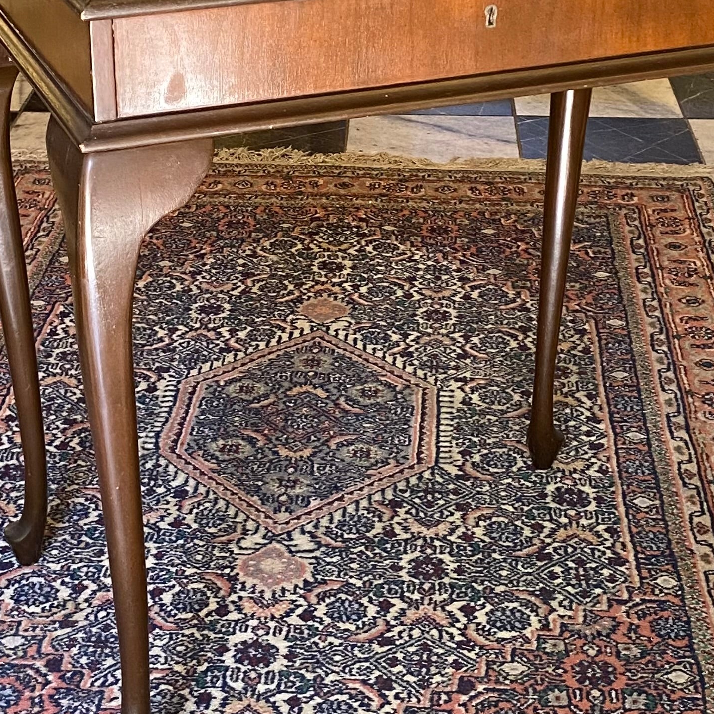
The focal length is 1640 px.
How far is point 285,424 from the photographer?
7.83ft

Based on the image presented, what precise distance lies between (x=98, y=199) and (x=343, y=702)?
0.72 meters

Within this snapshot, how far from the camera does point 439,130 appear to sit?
11.5 ft

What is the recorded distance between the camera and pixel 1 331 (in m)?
2.55

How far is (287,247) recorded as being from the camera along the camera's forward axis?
2940 mm

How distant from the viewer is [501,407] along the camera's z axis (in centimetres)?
243

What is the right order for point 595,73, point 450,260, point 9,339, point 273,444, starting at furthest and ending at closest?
point 450,260 > point 273,444 > point 9,339 > point 595,73

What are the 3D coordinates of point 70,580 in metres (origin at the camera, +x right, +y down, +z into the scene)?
(-0.35, 0.28, 2.04)

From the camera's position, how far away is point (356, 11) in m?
1.38

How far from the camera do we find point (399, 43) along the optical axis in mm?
1412

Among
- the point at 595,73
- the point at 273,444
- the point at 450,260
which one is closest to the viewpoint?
the point at 595,73

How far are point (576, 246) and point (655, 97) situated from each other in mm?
907

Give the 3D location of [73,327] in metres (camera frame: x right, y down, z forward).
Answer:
(-0.46, -0.05, 2.62)

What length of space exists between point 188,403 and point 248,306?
0.34 metres

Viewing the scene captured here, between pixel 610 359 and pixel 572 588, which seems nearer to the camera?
pixel 572 588

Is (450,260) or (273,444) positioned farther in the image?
(450,260)

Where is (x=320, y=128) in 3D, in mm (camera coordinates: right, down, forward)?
(-79, -496, 3546)

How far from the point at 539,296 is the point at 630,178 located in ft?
3.42

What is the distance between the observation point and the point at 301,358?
257 centimetres

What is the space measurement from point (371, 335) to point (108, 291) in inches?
49.9

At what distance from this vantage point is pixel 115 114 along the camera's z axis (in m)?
1.34

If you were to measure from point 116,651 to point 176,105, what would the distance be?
80 centimetres
